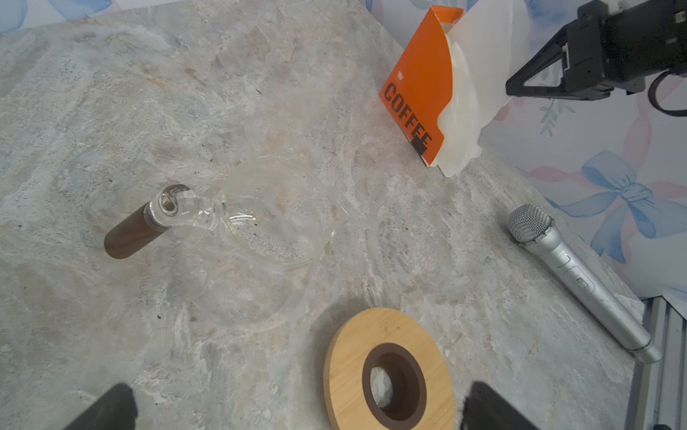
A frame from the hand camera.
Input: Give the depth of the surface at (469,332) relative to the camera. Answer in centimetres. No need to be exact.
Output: 39 cm
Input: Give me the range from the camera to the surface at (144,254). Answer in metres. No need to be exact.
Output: 0.27 m
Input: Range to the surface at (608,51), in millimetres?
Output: 326 mm
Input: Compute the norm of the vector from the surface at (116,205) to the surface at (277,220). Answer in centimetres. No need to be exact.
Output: 14 cm
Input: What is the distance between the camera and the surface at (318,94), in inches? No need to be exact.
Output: 18 in
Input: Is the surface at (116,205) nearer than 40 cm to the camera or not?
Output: yes
